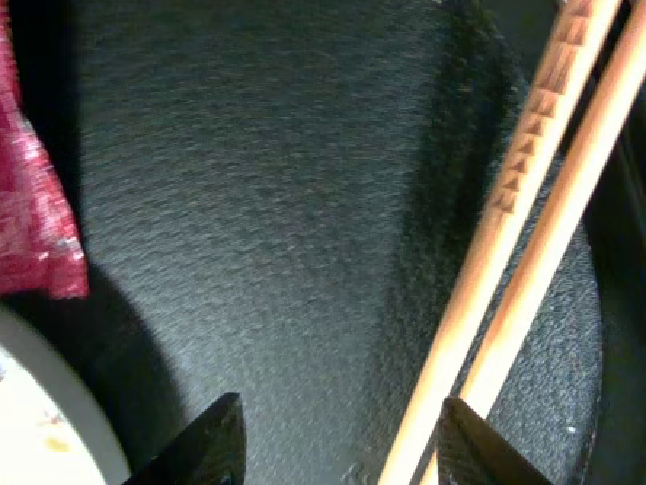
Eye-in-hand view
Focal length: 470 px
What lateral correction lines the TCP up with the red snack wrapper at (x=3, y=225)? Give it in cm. From here, 9.1 cm left.
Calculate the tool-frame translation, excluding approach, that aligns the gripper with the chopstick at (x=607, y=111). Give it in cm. Shift 4.7 cm right and 5.9 cm up.
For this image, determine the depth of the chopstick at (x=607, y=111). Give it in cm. It's about 8.1 cm away.
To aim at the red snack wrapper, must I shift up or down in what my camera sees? Camera frame says up.
